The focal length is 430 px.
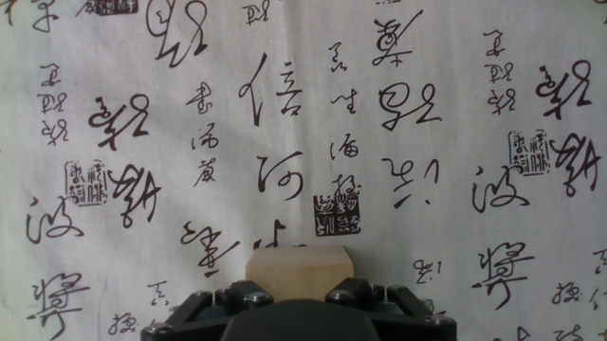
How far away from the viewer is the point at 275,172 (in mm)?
294

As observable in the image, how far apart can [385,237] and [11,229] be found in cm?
25.6

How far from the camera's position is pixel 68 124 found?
0.294 m

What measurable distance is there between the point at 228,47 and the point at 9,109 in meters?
0.156

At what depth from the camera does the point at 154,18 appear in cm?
29.8

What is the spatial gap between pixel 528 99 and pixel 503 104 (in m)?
0.018

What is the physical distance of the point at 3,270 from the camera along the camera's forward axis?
0.293m

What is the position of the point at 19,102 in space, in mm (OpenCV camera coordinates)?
(-197, -44, 294)

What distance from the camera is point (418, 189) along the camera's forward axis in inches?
11.67

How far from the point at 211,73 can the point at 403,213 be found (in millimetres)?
165

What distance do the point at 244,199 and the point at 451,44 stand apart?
0.589ft

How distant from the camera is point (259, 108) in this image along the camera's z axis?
29.7cm

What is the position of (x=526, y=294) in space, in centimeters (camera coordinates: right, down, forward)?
(15.1, 8.7, 29.5)

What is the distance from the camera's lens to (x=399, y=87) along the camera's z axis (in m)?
0.298

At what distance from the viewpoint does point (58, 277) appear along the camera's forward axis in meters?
0.293

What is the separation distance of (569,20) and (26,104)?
0.378 metres

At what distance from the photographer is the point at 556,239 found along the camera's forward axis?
0.972 feet

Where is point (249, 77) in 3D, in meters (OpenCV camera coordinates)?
(-0.039, -0.063, 0.297)
